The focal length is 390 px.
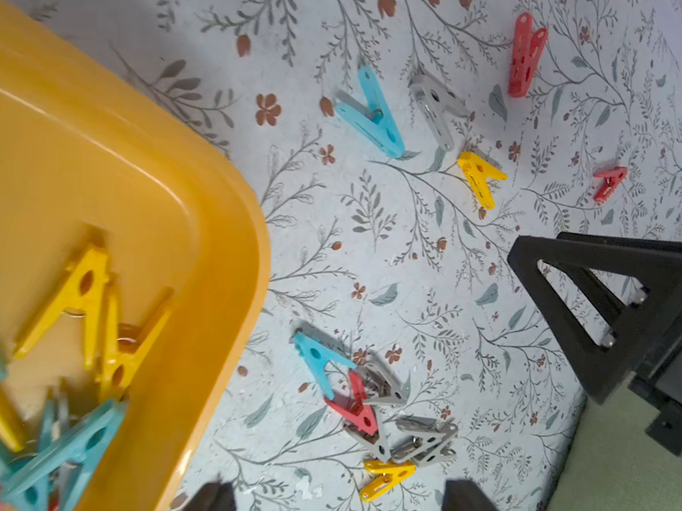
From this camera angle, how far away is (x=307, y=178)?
250 millimetres

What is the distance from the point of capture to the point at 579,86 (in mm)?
397

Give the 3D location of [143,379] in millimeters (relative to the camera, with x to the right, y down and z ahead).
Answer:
(-104, 62, 203)

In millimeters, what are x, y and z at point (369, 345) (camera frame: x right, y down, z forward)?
(22, 68, 302)

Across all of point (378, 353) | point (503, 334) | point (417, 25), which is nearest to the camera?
point (417, 25)

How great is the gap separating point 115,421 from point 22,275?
0.246 ft

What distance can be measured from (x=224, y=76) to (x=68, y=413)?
179 mm

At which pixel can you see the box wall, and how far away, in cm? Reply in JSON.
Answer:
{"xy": [227, 250], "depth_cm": 19.4}

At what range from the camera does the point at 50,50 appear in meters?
0.122

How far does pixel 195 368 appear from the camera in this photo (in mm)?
183

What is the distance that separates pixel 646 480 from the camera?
46.1 centimetres

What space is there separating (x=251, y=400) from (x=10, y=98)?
7.46 inches

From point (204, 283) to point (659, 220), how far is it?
2.170ft

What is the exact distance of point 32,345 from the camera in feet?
0.593

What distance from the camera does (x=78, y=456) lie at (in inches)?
7.00

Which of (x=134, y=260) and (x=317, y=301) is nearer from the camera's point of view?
(x=134, y=260)

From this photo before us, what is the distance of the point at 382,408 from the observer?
1.057 ft

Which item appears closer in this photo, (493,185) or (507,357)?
(493,185)
